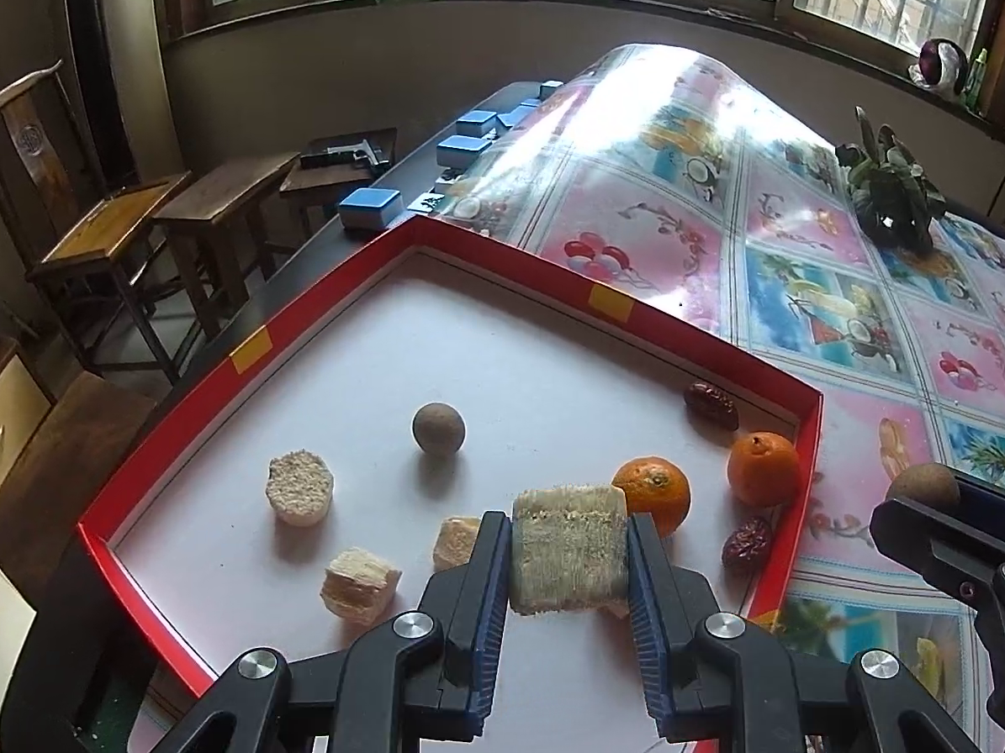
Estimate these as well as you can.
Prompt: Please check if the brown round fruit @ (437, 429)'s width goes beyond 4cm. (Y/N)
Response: N

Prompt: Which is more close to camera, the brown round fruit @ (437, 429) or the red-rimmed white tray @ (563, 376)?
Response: The brown round fruit is the nearer one.

